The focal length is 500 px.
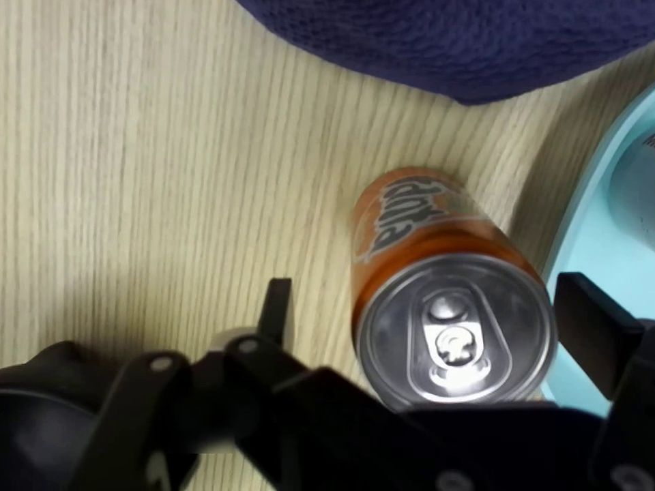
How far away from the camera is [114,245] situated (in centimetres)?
25.4

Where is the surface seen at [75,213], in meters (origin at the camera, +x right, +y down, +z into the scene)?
(-0.126, -0.016, 0.250)

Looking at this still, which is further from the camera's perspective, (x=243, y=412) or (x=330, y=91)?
(x=330, y=91)

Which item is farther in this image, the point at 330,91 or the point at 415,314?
the point at 330,91

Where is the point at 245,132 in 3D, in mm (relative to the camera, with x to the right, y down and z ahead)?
(-38, -52, 232)

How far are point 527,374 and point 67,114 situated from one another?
0.222 meters

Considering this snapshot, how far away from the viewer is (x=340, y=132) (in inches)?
9.01

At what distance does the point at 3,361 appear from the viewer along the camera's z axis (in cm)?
28.2

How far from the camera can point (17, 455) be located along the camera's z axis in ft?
0.893

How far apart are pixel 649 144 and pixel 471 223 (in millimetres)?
108

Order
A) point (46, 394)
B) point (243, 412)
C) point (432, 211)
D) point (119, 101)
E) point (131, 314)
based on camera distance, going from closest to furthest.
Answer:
point (243, 412)
point (432, 211)
point (46, 394)
point (119, 101)
point (131, 314)

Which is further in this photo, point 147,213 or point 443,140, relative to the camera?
point 147,213

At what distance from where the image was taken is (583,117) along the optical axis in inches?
8.71

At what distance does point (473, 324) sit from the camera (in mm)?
132

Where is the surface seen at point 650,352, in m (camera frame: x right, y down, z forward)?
(0.072, 0.024, 0.112)

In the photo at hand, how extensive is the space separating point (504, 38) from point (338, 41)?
0.058 metres

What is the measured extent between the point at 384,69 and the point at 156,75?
0.104 metres

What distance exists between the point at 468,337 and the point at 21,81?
0.740 ft

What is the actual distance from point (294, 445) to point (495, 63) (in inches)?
5.54

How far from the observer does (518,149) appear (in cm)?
22.7

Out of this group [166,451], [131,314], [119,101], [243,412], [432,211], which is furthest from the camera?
[131,314]

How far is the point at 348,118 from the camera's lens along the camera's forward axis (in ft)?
0.744

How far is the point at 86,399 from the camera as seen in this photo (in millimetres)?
207
